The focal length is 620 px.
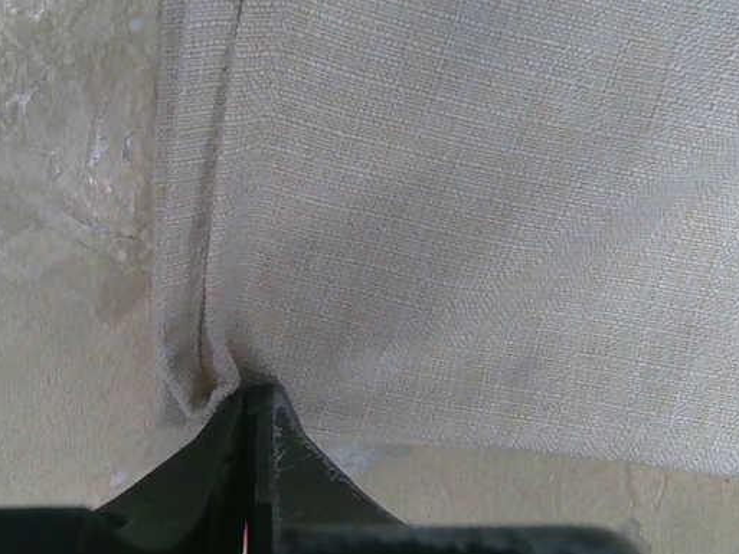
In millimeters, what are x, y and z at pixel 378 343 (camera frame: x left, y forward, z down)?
(-1, 147, 16)

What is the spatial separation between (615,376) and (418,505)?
0.204ft

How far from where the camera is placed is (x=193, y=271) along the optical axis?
5.19 inches

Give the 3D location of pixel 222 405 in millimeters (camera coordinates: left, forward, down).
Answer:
(32, 130, 28)

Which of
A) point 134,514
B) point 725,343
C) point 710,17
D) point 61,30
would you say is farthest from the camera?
point 725,343

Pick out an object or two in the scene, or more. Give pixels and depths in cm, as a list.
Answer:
- napkin (536,202): 14.1 cm

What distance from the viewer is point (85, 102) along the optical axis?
117 mm

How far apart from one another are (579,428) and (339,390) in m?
0.067

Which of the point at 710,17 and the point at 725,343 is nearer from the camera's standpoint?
the point at 710,17

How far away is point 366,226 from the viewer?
5.36 inches

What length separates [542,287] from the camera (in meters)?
0.149

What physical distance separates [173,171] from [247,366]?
4.8 centimetres

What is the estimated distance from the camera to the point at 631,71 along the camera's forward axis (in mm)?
133

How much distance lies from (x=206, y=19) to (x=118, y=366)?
0.079 metres

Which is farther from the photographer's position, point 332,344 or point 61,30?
point 332,344

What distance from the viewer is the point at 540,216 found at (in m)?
0.143

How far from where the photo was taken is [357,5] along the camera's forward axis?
0.119m

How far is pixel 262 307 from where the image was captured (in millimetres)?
138
